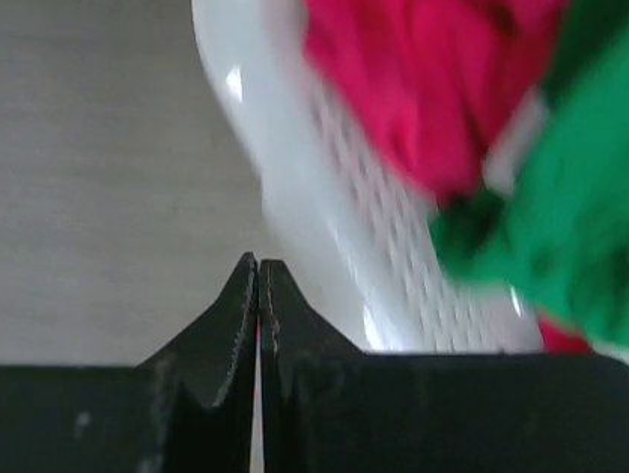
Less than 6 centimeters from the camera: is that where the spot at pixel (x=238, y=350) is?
No.
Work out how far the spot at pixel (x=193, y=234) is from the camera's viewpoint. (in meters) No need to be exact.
About 0.25 meters.
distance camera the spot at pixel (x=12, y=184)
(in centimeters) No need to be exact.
About 25 centimeters.
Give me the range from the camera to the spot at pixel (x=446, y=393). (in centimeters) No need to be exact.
About 3 centimeters.
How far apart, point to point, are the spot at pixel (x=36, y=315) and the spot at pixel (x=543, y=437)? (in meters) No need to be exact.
About 0.28 meters.
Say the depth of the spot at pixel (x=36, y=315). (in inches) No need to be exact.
About 11 inches.
